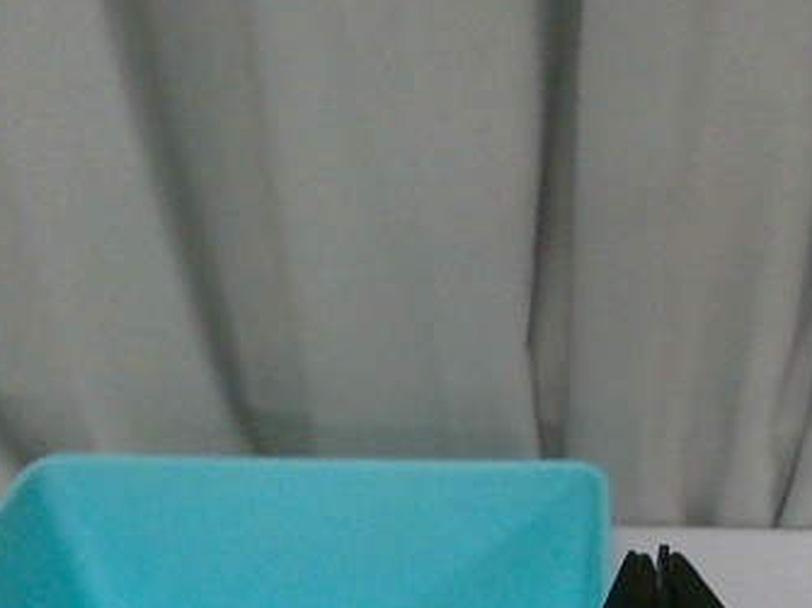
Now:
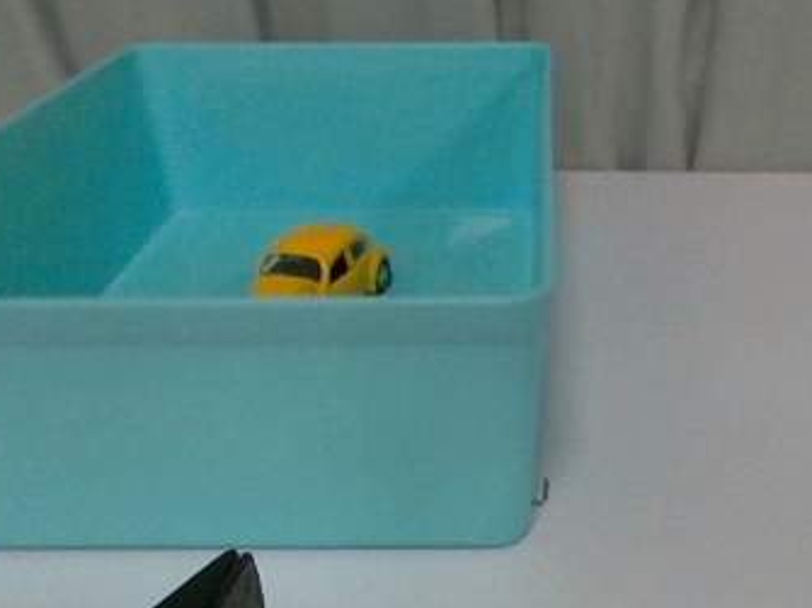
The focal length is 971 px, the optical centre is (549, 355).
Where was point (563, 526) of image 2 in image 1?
out of view
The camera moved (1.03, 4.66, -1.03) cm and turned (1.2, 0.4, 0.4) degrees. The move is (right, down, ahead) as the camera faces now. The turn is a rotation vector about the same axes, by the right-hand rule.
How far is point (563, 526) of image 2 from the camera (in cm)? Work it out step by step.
Match in image 1: out of view, so can't triangulate
Depth by eye ≈ 36.8 cm
